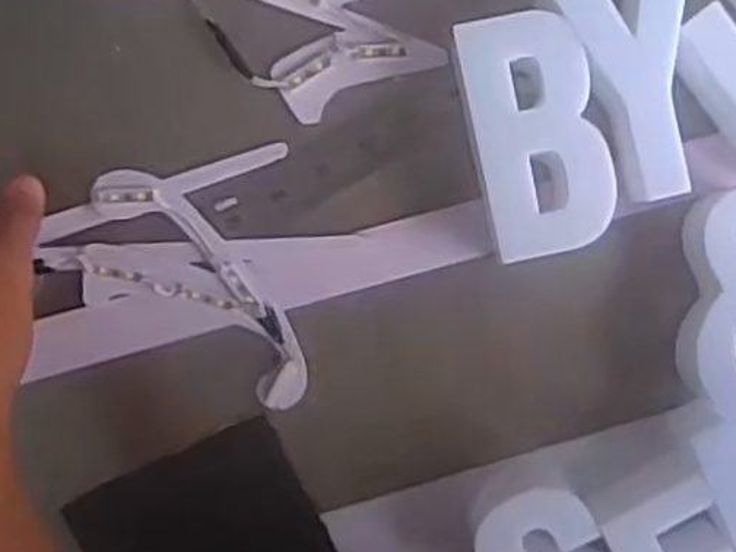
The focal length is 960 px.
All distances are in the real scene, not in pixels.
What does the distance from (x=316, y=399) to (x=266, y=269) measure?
0.071 meters

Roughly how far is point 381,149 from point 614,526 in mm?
221

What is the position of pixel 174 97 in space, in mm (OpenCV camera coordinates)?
(-91, -85, 491)

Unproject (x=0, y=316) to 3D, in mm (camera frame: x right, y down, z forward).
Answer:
(-140, 17, 394)

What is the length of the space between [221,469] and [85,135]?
0.586 ft

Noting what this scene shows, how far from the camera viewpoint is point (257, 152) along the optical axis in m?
0.493

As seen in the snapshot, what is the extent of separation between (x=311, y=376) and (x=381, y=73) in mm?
155

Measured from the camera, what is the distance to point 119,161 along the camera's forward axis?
49.4 centimetres

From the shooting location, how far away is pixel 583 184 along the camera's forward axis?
44.4 centimetres

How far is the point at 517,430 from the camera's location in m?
0.498

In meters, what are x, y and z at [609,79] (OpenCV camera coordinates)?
(0.112, -0.091, 0.442)

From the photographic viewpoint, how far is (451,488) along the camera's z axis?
50.3cm

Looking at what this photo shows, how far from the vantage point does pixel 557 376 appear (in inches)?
19.48

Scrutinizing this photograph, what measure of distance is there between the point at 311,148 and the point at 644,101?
0.540ft

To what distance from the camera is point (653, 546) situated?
45.7 centimetres

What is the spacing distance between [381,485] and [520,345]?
10.4 centimetres

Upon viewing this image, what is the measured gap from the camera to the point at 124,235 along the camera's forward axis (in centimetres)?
49.1

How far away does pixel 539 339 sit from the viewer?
0.495 metres
